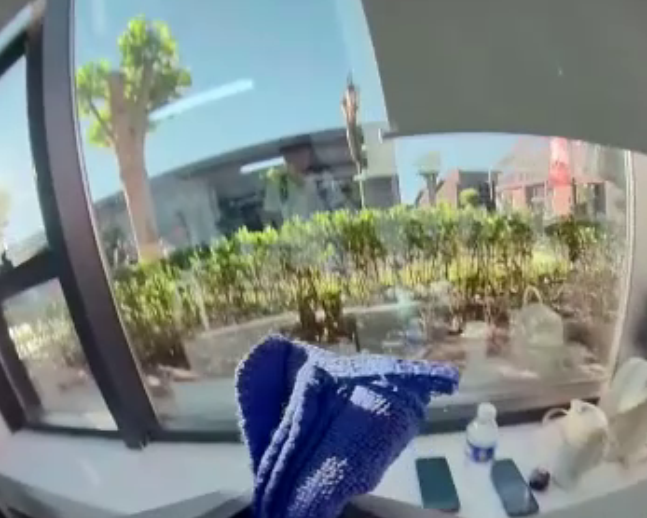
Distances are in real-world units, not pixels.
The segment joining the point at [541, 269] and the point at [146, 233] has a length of 1.12 m.
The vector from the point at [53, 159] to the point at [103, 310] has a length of 0.48 m.
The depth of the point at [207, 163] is 0.72 m.
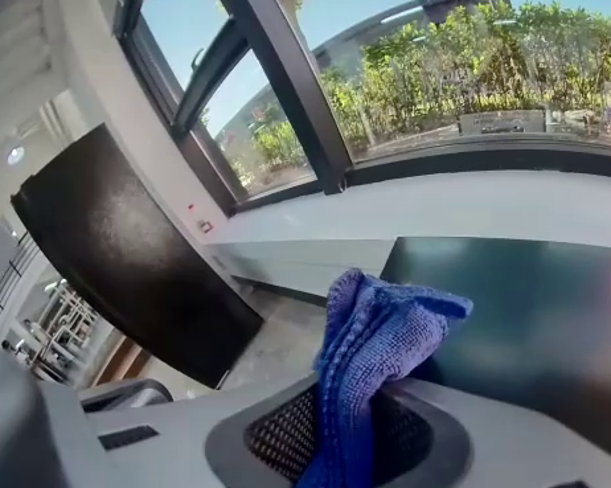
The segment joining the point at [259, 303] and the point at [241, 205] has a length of 0.61 m.
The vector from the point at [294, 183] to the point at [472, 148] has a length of 0.69 m.
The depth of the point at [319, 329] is 0.77 m.
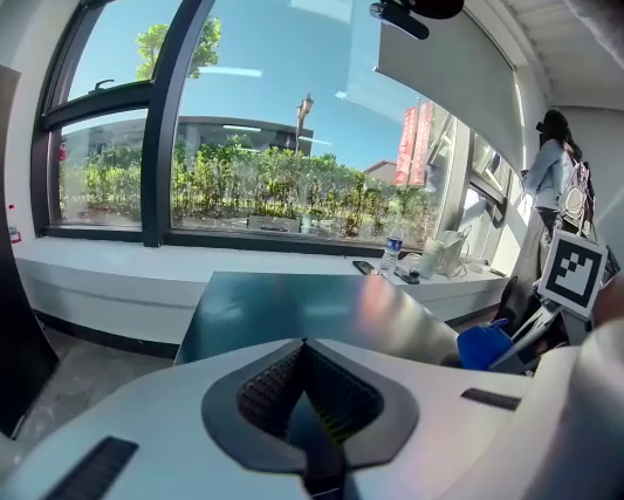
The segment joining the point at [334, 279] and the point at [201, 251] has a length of 0.56 m.
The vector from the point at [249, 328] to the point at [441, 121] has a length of 1.54 m.
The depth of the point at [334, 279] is 0.40 m.
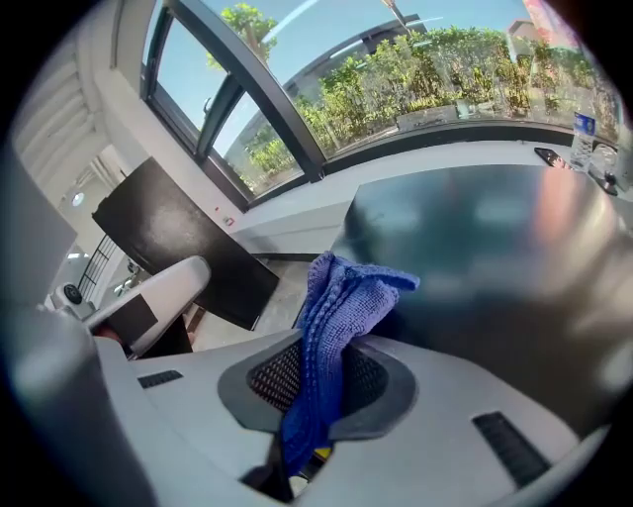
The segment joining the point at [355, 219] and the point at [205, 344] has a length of 1.77 m.
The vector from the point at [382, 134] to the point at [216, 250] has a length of 0.99 m.
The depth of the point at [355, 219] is 0.20 m.
